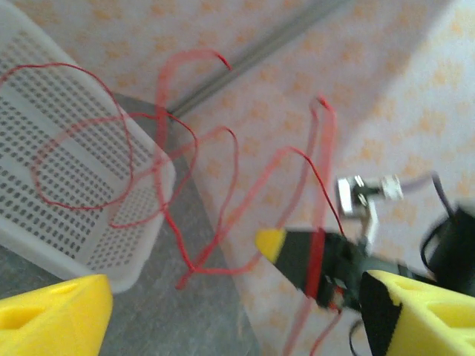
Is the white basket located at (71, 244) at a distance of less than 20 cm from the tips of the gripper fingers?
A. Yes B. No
B

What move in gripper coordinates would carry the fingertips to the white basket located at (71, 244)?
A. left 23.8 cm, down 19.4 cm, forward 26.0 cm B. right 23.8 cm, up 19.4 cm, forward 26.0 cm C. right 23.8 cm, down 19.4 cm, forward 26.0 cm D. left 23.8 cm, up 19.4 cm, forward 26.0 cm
A

